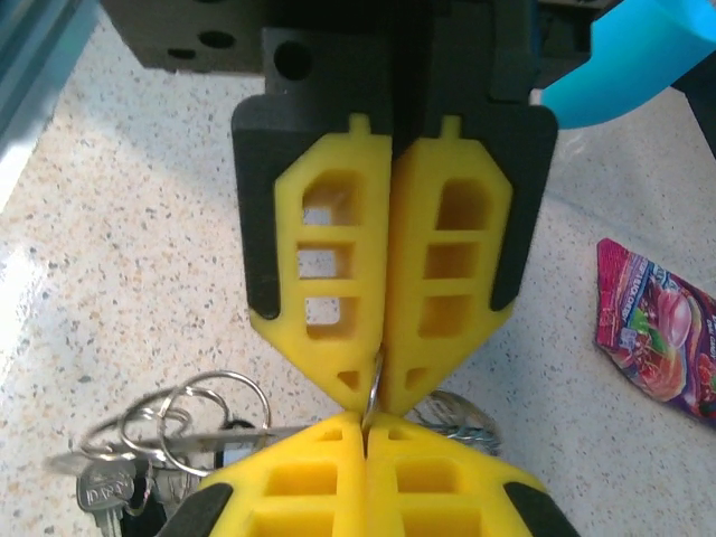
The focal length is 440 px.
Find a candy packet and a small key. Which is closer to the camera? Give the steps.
Candy packet: pixel (657, 321), depth: about 33.8 cm
Small key: pixel (105, 483), depth: about 11.0 cm
Depths: 11.0 < 33.8
Closer: small key
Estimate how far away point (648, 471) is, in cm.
30.5
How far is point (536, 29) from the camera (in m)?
0.079
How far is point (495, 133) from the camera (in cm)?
7.7
